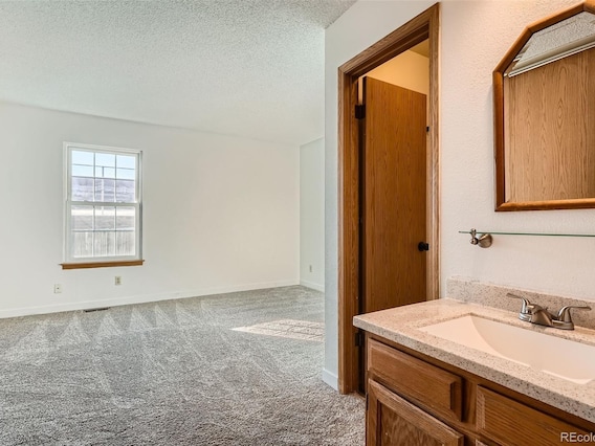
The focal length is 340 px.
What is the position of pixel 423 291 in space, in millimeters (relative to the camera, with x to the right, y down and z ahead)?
(902, 491, 2416)

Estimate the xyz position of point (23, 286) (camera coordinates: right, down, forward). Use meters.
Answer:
(-3.23, 0.75, 3.91)

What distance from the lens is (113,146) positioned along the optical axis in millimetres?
4387

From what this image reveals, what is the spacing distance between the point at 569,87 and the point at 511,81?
0.63 feet

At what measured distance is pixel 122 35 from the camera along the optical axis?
7.81 ft

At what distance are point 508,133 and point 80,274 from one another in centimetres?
469

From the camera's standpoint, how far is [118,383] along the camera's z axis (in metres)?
2.32

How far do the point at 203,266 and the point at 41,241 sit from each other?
202cm

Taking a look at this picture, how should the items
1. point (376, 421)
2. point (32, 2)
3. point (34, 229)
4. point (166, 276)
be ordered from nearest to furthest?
point (376, 421) < point (32, 2) < point (34, 229) < point (166, 276)

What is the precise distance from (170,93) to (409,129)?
2498 millimetres

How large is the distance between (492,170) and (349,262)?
3.45 feet

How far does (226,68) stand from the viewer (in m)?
2.91

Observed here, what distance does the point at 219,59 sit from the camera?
108 inches

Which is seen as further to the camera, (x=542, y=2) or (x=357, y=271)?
(x=357, y=271)

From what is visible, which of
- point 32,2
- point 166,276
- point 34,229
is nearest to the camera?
point 32,2

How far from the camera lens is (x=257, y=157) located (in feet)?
18.2

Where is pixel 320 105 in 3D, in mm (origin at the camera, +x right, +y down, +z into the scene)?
(257, -1354, 3859)

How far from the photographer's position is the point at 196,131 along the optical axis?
16.3ft

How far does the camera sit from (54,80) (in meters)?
3.15

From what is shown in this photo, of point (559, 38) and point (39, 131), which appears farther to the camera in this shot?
point (39, 131)

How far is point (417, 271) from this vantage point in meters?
2.37

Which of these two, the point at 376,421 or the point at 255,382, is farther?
the point at 255,382

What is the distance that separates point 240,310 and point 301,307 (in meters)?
0.79
